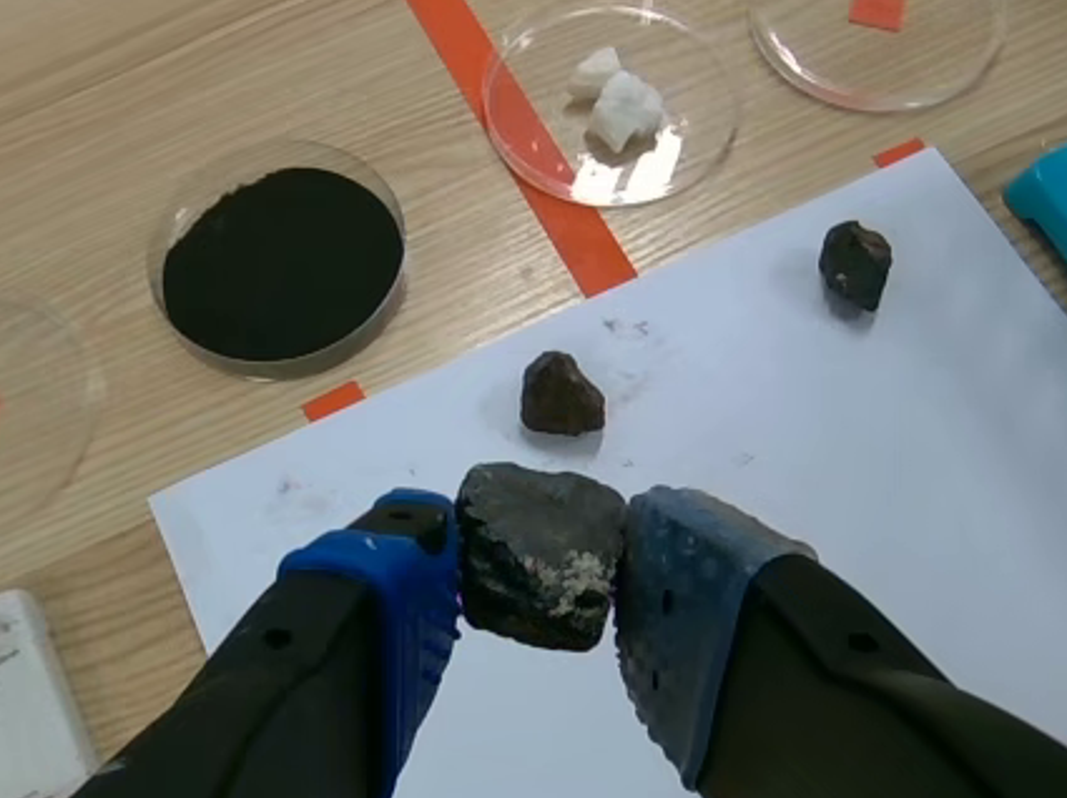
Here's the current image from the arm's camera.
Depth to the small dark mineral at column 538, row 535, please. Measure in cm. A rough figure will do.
14 cm.
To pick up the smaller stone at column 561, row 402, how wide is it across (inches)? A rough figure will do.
1 in.
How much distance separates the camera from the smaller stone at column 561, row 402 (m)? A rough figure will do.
0.31 m.
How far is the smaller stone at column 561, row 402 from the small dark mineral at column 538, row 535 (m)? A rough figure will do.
0.17 m.
